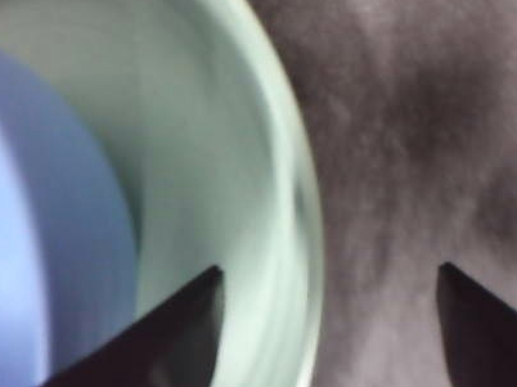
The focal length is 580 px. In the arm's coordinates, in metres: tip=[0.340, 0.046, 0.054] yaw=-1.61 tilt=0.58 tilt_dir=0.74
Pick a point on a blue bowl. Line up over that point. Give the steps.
Blue bowl: pixel (55, 278)
Spot straight below the gripper: (373, 265)
Gap right in the picture ~ -0.039 m
Gap up in the picture ~ 0.004 m
Picture right, in the arm's axes = (cos(yaw), sin(yaw)) = (cos(-1.61), sin(-1.61)) = (-0.039, -0.999)
Picture up, in the arm's axes = (-sin(yaw), cos(yaw)) = (0.999, -0.039)
Move = gap right * picture right + gap up * picture up = -0.039 * (-0.039, -0.999) + 0.004 * (0.999, -0.039) = (0.006, 0.039) m
Target = tip + move = (0.340, 0.046) + (0.006, 0.039) = (0.346, 0.085) m
Length of the move = sqrt(0.006**2 + 0.039**2) = 0.039 m
Lined up to begin with (within 0.02 m)? 0.039 >= 0.02, so no
